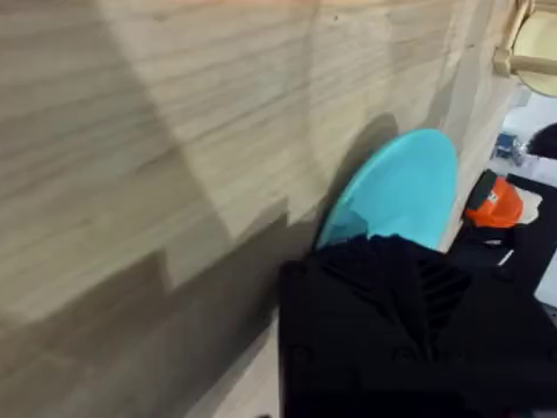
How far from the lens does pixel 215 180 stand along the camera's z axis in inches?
4.29

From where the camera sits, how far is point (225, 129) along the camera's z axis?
0.10m

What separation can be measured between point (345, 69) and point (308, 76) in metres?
0.03

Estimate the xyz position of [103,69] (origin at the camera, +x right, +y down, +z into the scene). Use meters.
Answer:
(-0.030, -0.024, 0.071)

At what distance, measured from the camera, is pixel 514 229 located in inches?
73.15

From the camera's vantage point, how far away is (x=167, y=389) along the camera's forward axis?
12.3cm

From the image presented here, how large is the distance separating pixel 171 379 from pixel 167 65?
8.9 centimetres

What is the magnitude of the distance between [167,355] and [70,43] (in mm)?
85

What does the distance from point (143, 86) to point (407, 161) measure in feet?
0.49

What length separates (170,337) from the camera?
0.12 meters

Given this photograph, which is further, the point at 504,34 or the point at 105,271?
the point at 504,34

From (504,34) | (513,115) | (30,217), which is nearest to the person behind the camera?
(30,217)

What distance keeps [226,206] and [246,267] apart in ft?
0.10

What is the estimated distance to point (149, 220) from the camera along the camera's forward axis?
9.3 cm

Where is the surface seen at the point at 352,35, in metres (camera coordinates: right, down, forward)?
(0.026, -0.061, 0.149)

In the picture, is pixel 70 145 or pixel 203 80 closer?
pixel 70 145

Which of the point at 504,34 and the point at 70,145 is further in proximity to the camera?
the point at 504,34

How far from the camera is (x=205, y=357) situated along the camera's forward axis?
5.40 inches

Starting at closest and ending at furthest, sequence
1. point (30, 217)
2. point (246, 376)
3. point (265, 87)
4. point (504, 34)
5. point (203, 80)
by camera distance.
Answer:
point (30, 217) → point (203, 80) → point (265, 87) → point (246, 376) → point (504, 34)

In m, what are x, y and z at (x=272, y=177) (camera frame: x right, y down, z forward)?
(-0.002, -0.010, 0.135)

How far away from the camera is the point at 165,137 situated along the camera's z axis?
0.09 m

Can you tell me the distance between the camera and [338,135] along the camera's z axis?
169mm

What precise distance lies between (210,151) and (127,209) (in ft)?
0.09
